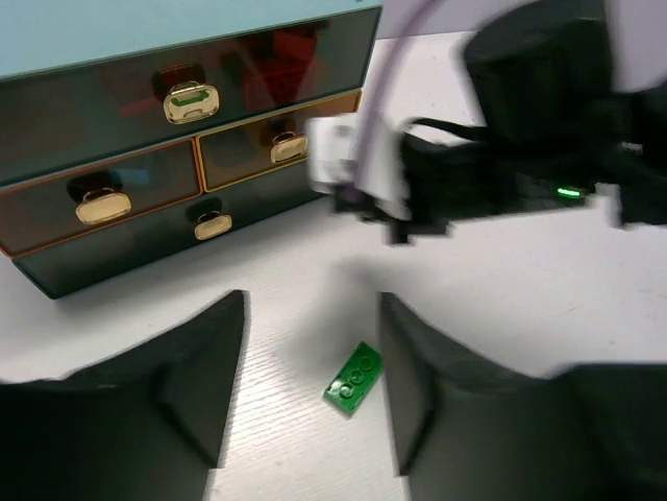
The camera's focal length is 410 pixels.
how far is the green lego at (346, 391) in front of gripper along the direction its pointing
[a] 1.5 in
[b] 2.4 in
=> [b] 2.4 in
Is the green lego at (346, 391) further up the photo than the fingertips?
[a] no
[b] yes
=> [a] no
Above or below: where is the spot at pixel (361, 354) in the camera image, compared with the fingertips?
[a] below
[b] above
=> [a] below
